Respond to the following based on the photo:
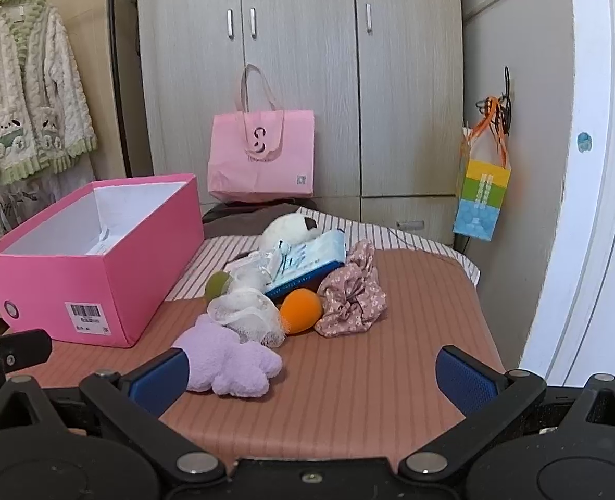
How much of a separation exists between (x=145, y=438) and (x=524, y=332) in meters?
0.865

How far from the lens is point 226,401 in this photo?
0.308 m

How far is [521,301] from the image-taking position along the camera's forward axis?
2.546 feet

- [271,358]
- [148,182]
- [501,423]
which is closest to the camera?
[501,423]

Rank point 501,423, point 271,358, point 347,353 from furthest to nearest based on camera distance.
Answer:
point 347,353, point 271,358, point 501,423

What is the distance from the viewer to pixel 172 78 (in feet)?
3.685

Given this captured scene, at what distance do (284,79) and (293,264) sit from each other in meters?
0.877

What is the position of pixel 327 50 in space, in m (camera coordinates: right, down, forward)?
(0.060, -0.615, 1.089)

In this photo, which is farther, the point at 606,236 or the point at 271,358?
the point at 606,236

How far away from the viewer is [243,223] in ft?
2.363

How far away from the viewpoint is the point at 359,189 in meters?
1.278

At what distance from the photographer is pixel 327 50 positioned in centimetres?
108.8

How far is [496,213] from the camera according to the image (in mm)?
840

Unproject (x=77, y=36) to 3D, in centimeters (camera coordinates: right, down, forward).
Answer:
(-86.9, -81.7, 112.2)

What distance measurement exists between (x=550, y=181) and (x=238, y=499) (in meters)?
0.790

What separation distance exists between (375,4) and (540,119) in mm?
661

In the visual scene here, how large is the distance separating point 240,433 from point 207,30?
1173 millimetres

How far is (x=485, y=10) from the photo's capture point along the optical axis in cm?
91.1

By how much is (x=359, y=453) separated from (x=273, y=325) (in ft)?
0.482

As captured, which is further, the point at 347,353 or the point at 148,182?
the point at 148,182

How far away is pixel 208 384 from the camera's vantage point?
0.307 m

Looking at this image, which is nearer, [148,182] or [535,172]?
[148,182]

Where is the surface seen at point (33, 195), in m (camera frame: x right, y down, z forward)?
(-1.161, -0.242, 1.342)
